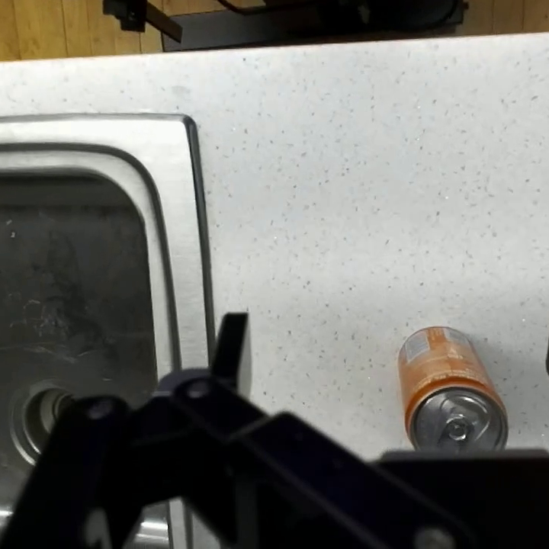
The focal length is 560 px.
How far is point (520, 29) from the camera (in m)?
1.147
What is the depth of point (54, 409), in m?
0.656
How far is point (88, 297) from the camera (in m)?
0.580
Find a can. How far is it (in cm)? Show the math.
Position in the image: (454, 410)
Edges: (402, 396), (492, 384)
Apparent span = √((492 − 402)² + (396 − 384)²) = 91 px
Physical span ≈ 5.1 cm
Depth = focal length × physical span ÷ apparent span = 560 × 5.1 ÷ 91 = 31.4 cm
